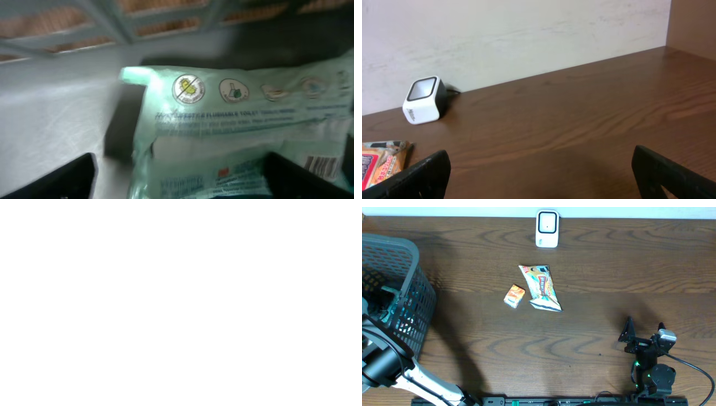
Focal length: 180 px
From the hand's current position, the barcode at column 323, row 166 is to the right.
